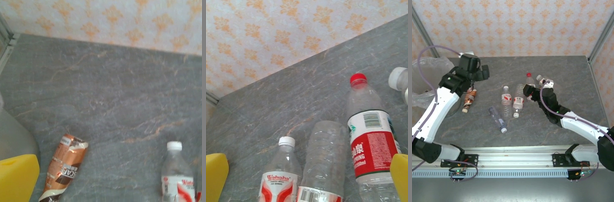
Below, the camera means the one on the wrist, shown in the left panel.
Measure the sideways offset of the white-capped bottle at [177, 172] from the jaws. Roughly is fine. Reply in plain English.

I'd say 113 millimetres to the right.

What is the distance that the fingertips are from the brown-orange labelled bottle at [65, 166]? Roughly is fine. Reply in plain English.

264 millimetres in a straight line.

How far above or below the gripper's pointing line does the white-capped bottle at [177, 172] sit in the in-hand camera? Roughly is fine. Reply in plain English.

Approximately 197 millimetres down.

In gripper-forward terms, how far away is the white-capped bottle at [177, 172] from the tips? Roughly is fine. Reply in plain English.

Around 164 millimetres to go.

